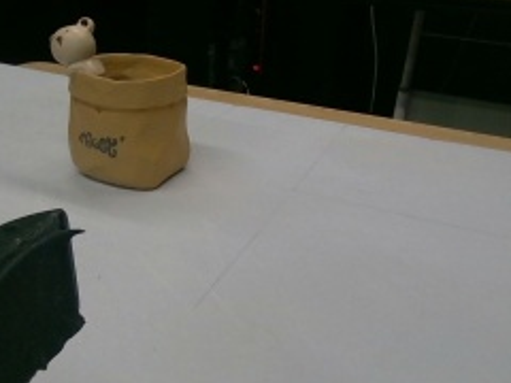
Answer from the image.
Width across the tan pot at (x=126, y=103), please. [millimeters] It measures about 76 mm.
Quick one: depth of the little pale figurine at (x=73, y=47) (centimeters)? Depth: 28.9 cm.
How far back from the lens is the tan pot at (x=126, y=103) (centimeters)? About 28.9 cm from the camera.
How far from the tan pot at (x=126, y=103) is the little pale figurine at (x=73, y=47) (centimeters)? roughly 4.8 cm
